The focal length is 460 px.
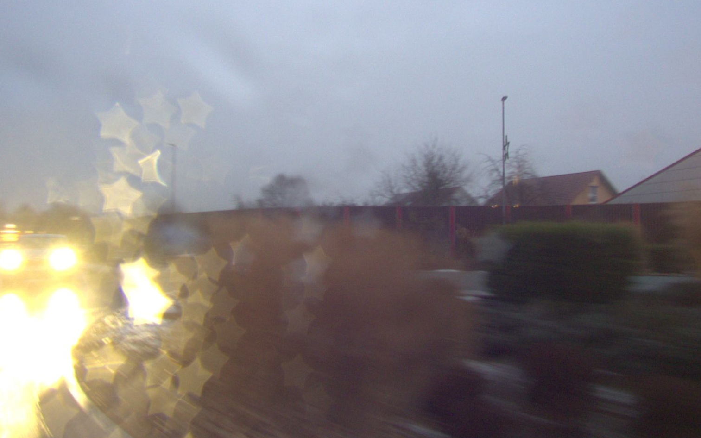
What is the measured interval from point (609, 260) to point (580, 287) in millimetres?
437

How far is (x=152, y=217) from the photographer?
42.1m

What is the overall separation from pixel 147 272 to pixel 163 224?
22699 millimetres

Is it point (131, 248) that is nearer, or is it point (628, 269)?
point (628, 269)

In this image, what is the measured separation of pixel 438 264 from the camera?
155 inches

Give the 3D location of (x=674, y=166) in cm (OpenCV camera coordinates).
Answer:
(2057, -322, 3003)

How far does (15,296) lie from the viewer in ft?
45.0

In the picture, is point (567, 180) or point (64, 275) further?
point (567, 180)

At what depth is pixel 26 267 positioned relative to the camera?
544 inches

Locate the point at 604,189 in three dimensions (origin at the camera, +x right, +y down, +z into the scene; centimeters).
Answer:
(3311, -378, 6141)

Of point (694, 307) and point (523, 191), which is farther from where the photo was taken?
point (523, 191)

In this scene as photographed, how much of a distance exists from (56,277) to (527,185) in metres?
35.9

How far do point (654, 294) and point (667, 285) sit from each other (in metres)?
0.99

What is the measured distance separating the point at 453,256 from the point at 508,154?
20.5 metres

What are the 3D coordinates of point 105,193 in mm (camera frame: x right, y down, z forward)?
(-30307, -3106, 56083)

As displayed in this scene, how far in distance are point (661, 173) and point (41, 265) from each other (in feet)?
114

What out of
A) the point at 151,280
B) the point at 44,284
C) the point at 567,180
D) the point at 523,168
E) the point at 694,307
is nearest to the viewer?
the point at 694,307

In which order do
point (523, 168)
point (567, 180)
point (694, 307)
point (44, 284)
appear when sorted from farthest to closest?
point (567, 180) → point (523, 168) → point (44, 284) → point (694, 307)

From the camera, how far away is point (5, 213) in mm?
66799

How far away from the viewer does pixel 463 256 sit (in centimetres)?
382

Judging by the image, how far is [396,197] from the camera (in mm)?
55071

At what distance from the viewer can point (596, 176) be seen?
196 ft

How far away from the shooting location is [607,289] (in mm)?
5428
